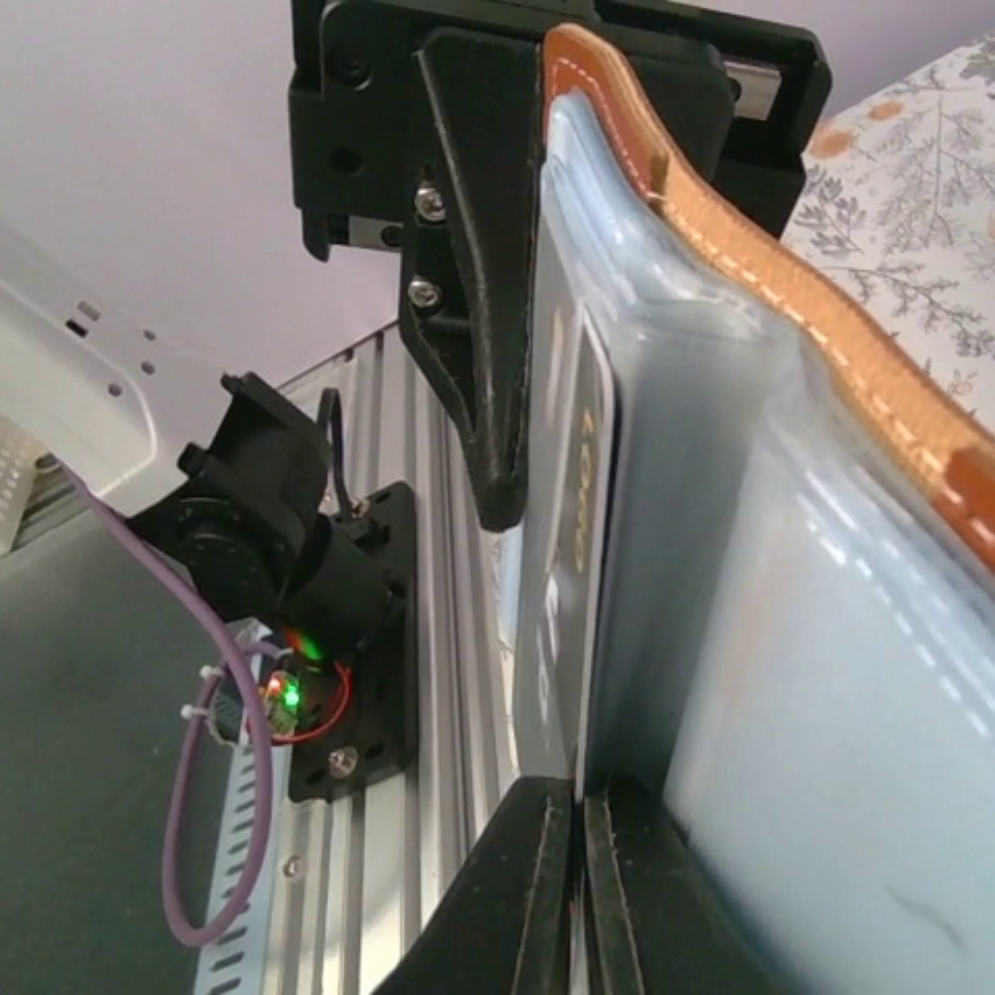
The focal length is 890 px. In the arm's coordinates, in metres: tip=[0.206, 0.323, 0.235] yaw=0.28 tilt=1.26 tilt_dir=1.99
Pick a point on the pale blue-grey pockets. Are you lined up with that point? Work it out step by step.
Pale blue-grey pockets: at (848, 703)
Where the gripper would land if it went straight down: below the picture
Offset right in the picture ≈ 0.033 m
Offset up in the picture ≈ -0.009 m, ignoring height (the point only appears above the landing spot because of the viewpoint)
Picture right, in the arm's axes = (cos(yaw), sin(yaw)) = (cos(0.28), sin(0.28)) = (0.961, 0.276)
Picture up, in the arm's axes = (-sin(yaw), cos(yaw)) = (-0.276, 0.961)
Move = offset right × picture right + offset up × picture up = 0.033 × (0.961, 0.276) + (-0.009) × (-0.276, 0.961) = (0.034, 0.000) m
Goal = tip + move = (0.206, 0.323) + (0.034, 0.000) = (0.240, 0.323) m
Distance to move = √(0.034² + 0.000²) = 0.034 m
Lined up (within 0.02 m)? 0.034 ≥ 0.02, so no
